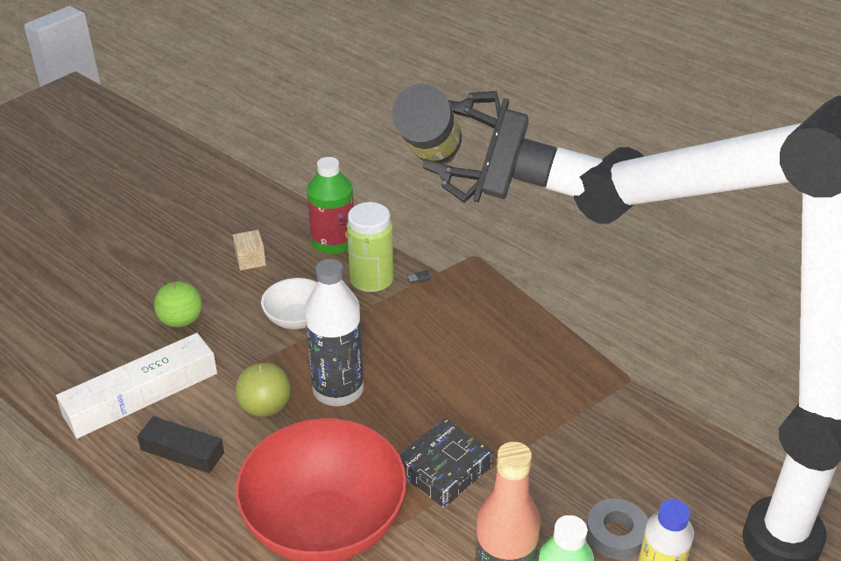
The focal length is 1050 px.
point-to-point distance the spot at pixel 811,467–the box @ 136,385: 0.76 meters.
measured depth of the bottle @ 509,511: 0.96 meters.
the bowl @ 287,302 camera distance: 1.43 meters.
